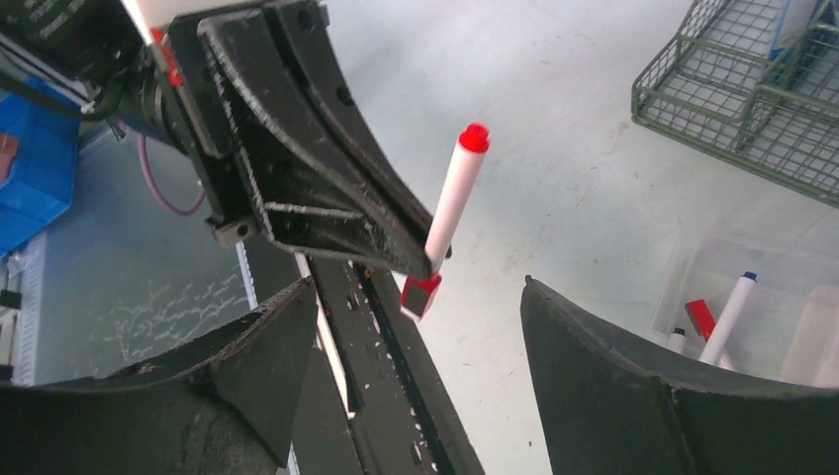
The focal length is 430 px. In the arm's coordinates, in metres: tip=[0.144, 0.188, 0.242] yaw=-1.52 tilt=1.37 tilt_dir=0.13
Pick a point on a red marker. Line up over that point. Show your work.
Red marker: at (473, 142)
Where the gripper would land: (524, 378)
Gap right in the image: about 0.030 m (measured parallel to the ground, though from here the point appears left of the landing spot)
Gap up in the image: about 0.031 m
Image right, in the arm's axes = (cos(yaw), sin(yaw)) = (cos(-1.52), sin(-1.52)) = (0.051, -0.999)
Image up, in the arm's axes = (-sin(yaw), cos(yaw)) = (0.999, 0.051)
Move = gap right * image right + gap up * image up = 0.030 * (0.051, -0.999) + 0.031 * (0.999, 0.051) = (0.032, -0.028) m
Target = tip + move = (0.144, 0.188) + (0.032, -0.028) = (0.176, 0.160) m
Distance to move = sqrt(0.032^2 + (-0.028)^2) = 0.043 m
Lined up to begin with (within 0.02 m)? 0.043 >= 0.02, so no
